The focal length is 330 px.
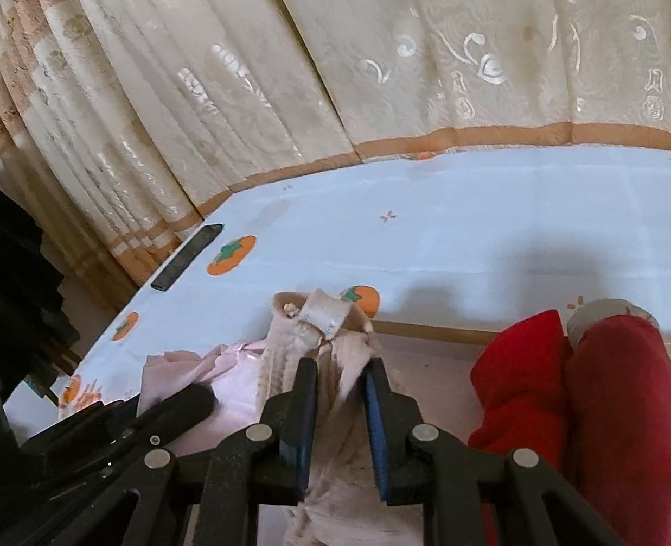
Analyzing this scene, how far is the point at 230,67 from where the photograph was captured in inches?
17.36

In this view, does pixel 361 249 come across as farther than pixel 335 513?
Yes

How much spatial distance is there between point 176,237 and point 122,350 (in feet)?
1.528

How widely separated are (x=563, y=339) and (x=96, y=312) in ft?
5.819

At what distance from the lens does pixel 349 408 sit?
10.8 cm

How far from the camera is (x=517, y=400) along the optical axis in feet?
0.376

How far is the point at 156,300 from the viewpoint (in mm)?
481

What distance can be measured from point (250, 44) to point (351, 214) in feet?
0.995

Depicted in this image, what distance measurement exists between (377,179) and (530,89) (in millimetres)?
243

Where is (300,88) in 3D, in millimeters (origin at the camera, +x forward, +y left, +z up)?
(434, 51, 271)

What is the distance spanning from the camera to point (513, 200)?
0.976ft

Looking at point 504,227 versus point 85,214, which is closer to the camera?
point 504,227

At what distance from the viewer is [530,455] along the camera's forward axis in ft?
0.205

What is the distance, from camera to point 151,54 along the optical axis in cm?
43.8

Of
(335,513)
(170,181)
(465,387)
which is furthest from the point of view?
(170,181)

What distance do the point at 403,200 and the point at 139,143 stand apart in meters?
0.611

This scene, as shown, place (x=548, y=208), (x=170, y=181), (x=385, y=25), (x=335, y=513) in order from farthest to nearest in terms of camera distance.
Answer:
1. (x=170, y=181)
2. (x=385, y=25)
3. (x=548, y=208)
4. (x=335, y=513)

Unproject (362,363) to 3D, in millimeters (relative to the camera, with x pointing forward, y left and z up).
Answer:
(112, -9, -31)

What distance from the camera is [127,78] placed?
505 mm

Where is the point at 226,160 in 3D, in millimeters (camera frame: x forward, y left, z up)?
(625, 221, 229)

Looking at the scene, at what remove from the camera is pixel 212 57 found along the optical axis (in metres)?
0.430

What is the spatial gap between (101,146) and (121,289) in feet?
2.942

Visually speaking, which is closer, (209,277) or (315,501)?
(315,501)
